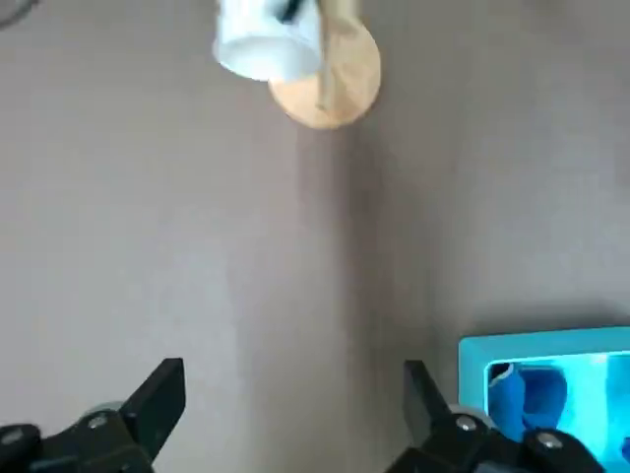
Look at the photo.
in-plane offset from the tool axis to the small plain white cylindrical mug - Left: 0.046 m, up: 0.194 m.
approach-axis distance from the jaw tips to the small plain white cylindrical mug - 0.193 m.
